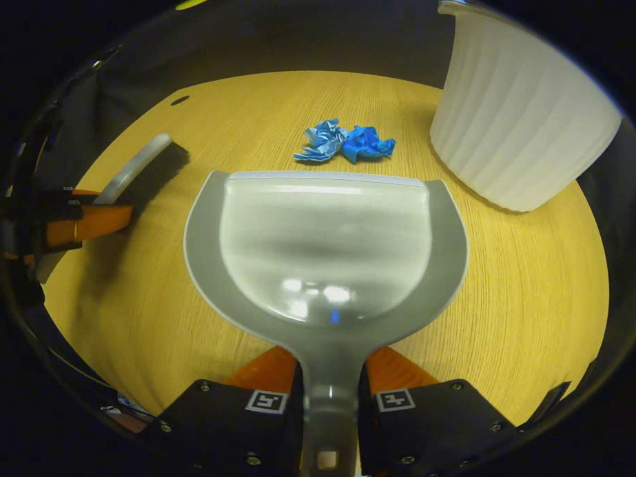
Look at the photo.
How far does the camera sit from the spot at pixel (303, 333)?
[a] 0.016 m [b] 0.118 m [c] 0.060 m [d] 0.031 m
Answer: b
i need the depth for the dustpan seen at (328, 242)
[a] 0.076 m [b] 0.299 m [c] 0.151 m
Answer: c
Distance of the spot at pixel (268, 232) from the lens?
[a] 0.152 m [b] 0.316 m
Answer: a
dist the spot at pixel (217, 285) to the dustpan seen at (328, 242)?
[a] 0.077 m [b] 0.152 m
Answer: a
